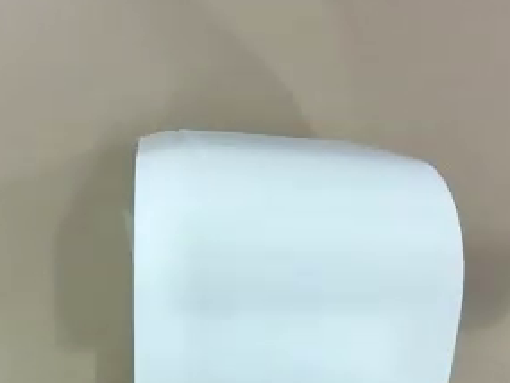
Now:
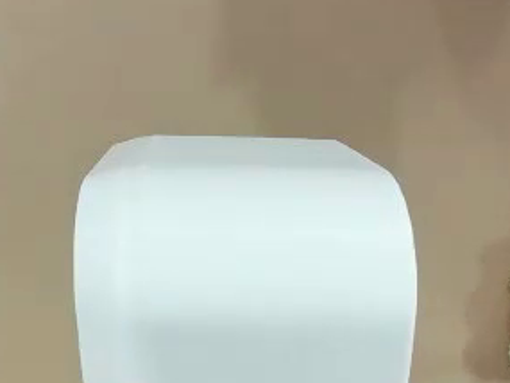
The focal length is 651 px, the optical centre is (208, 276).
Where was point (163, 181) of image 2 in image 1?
moved
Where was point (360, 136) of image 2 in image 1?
hidden
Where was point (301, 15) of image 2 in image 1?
[26, 43]
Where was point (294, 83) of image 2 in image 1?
[8, 193]
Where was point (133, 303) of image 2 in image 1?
moved
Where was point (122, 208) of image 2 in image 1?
moved
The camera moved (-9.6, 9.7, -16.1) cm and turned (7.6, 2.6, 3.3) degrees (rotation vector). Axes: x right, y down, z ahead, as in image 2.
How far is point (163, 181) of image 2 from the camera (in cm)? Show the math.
Match in image 1: it moved, so can't triangulate
Depth by eye ~ 8.5 cm
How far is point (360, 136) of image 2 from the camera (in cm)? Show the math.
Match in image 1: hidden, so can't triangulate
Depth by eye ~ 31.4 cm
